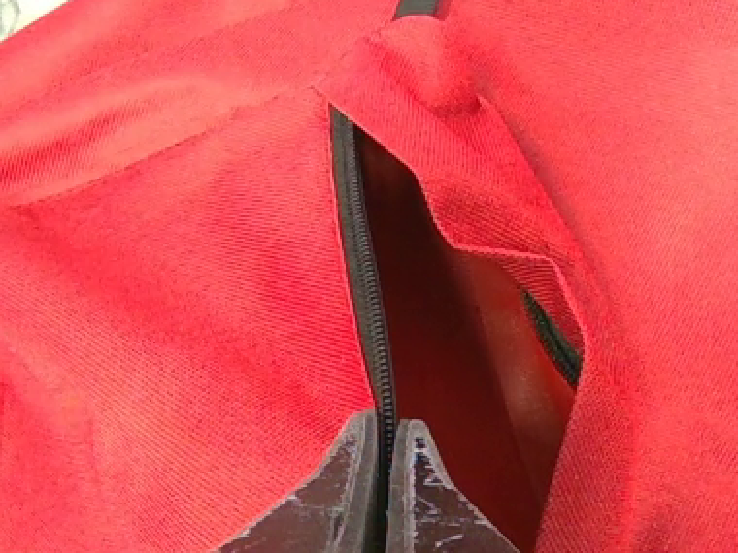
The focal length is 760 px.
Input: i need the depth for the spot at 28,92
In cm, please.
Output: 26.7 centimeters
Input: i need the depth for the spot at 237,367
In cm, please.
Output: 21.0 centimeters
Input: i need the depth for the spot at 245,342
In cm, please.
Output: 21.3 centimeters
